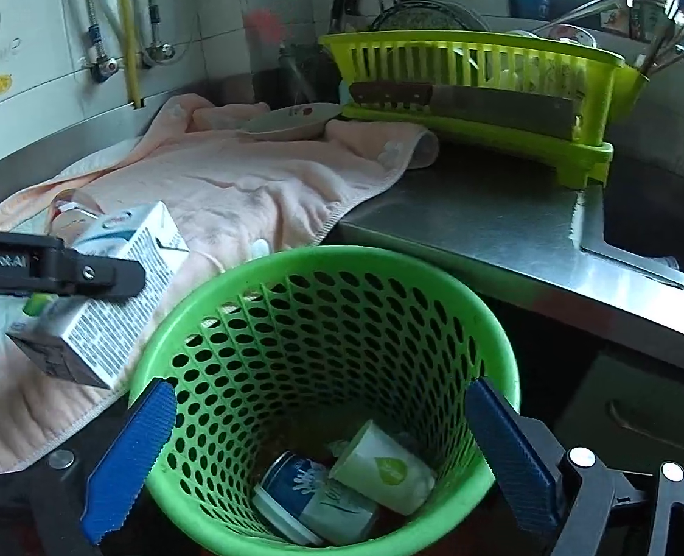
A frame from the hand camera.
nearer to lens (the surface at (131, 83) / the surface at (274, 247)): surface at (274, 247)
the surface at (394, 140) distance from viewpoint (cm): 44.2
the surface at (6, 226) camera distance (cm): 43.1
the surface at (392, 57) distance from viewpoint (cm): 43.3
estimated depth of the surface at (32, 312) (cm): 14.4
